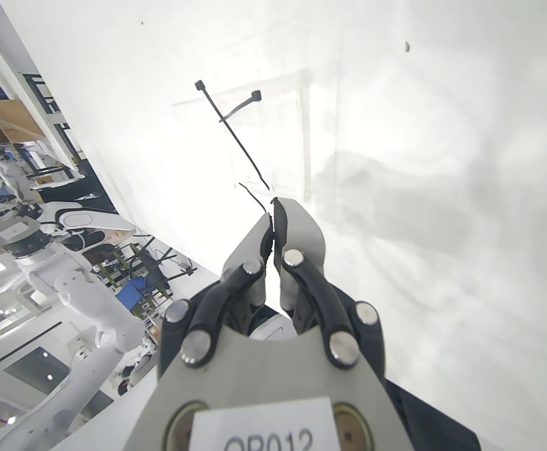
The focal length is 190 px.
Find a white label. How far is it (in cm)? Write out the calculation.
Pixel: (302, 425)
Opposite edges: (192, 424), (334, 424)
Size in pixels = 334 - 192 = 142 px
Actual size ≈ 3.2 cm
Distance = focal length · actual size / size in pixels = 190 · 3.2 / 142 = 4.3 cm
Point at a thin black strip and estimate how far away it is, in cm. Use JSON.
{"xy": [60, 323], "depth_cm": 381.1}
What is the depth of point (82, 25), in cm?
25.1
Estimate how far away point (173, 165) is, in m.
0.282
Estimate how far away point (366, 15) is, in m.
0.097
